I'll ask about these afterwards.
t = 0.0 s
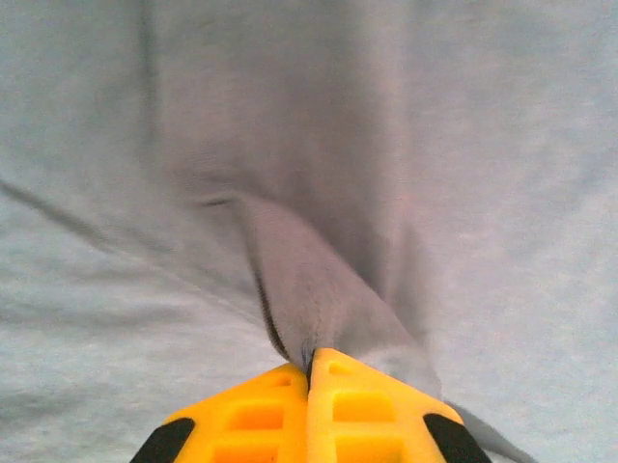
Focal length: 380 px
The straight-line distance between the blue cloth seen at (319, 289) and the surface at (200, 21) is eight centimetres.
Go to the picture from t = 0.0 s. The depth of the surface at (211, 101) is ten centimetres.
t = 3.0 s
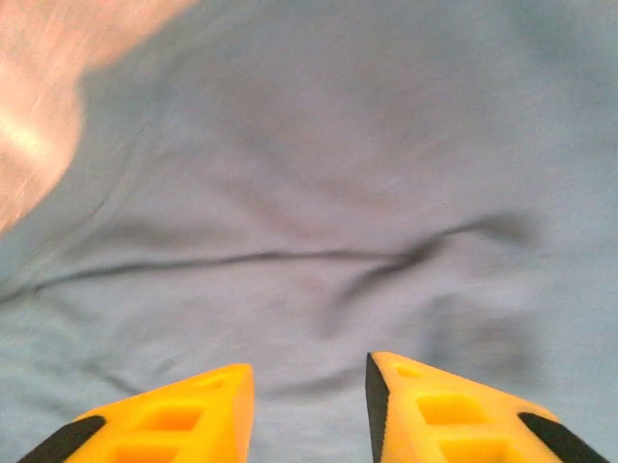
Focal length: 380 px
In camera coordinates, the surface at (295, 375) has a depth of eighteen centimetres.
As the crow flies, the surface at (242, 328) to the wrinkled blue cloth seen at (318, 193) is seven centimetres.
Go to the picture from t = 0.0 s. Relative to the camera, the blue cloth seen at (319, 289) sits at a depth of twelve centimetres.
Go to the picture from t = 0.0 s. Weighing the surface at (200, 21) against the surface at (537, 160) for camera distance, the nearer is the surface at (200, 21).
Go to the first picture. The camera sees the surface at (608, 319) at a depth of seventeen centimetres.
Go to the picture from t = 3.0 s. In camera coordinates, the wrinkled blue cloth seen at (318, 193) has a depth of fifteen centimetres.
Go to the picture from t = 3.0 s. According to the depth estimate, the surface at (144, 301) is seventeen centimetres from the camera.
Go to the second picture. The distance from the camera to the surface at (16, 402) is eighteen centimetres.
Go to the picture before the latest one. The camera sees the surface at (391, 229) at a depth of thirteen centimetres.
